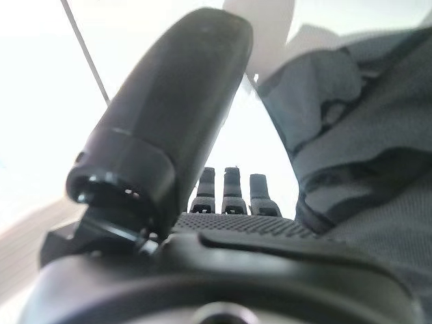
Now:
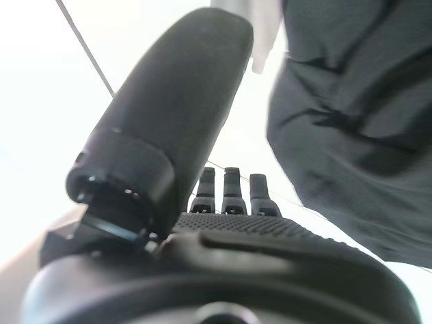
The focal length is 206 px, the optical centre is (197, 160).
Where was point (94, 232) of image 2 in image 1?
on the gripper
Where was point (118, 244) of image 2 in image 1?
on the gripper
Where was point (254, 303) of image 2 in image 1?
on the gripper
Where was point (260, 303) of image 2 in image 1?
on the gripper
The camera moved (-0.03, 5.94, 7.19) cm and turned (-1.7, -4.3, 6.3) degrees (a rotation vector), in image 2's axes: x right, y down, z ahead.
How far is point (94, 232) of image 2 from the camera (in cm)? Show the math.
Match in image 1: it moves with the camera, so can't triangulate
Estimated depth ≈ 4.9 cm
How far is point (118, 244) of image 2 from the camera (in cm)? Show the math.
Match in image 1: it moves with the camera, so can't triangulate
Estimated depth ≈ 4.9 cm
